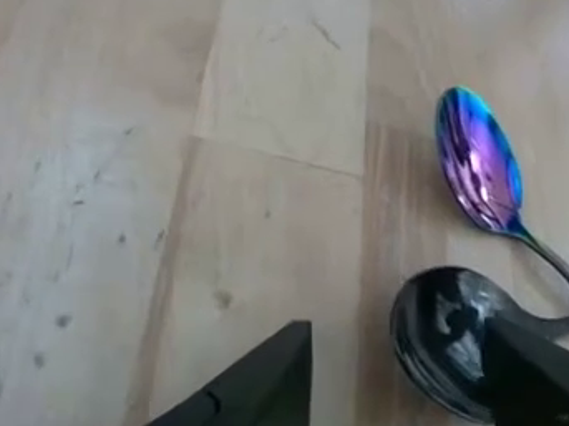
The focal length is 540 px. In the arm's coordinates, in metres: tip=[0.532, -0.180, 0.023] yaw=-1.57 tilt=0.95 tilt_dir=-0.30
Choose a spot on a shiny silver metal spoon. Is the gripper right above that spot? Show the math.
Shiny silver metal spoon: pixel (455, 342)
Spot straight below the gripper: (357, 362)
Error right in the image ≈ 0.014 m
Error up in the image ≈ 0.000 m
Image right, in the arm's axes = (cos(yaw), sin(yaw)) = (cos(-1.57), sin(-1.57)) = (0.001, -1.000)
Image up, in the arm's axes = (-sin(yaw), cos(yaw)) = (1.000, 0.001)
Move = error right × image right + error up × image up = 0.014 × (0.001, -1.000) + 0.000 × (1.000, 0.001) = (0.000, -0.014) m
New position = tip + move = (0.532, -0.180) + (0.000, -0.014) = (0.532, -0.194) m
Length of the move = √(0.000² + (-0.014)²) = 0.014 m
Lined up (within 0.02 m)? 0.014 < 0.02, so yes
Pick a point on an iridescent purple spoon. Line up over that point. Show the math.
Iridescent purple spoon: pixel (480, 163)
Spot straight below the gripper: (357, 362)
Error right in the image ≈ 0.030 m
Error up in the image ≈ 0.055 m
Image right, in the arm's axes = (cos(yaw), sin(yaw)) = (cos(-1.57), sin(-1.57)) = (0.001, -1.000)
Image up, in the arm's axes = (-sin(yaw), cos(yaw)) = (1.000, 0.001)
Move = error right × image right + error up × image up = 0.030 × (0.001, -1.000) + 0.055 × (1.000, 0.001) = (0.055, -0.030) m
New position = tip + move = (0.532, -0.180) + (0.055, -0.030) = (0.587, -0.210) m
Length of the move = √(0.055² + (-0.030)²) = 0.063 m
Already lined up (within 0.02 m)? 0.063 ≥ 0.02, so no
